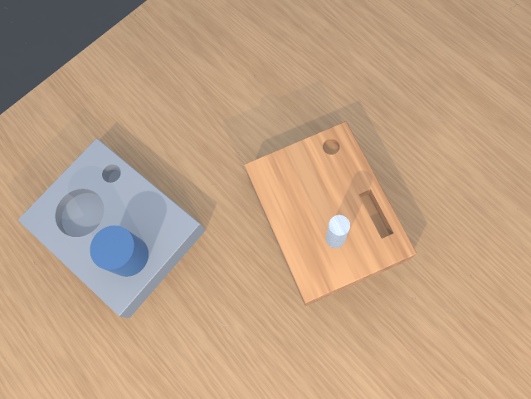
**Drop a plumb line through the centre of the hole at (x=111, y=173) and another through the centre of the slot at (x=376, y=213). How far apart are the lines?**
169 mm

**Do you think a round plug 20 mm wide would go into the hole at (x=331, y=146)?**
Nope

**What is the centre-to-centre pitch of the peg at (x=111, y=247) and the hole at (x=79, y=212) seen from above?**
44 mm

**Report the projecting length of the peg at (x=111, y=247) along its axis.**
26 mm

